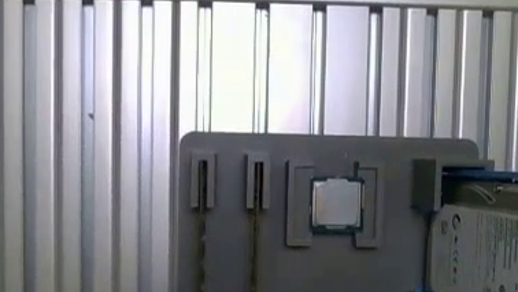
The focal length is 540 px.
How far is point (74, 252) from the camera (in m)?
0.374
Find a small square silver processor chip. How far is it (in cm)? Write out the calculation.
Pixel: (336, 203)
Endpoints: (337, 178), (337, 230)
Span in the image = 230 - 178 = 52 px
Physical span ≈ 3.5 cm
Distance = focal length * physical span / span in the image = 540 * 3.5 / 52 = 36.3 cm
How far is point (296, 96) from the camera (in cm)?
37.2
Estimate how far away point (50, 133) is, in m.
0.368
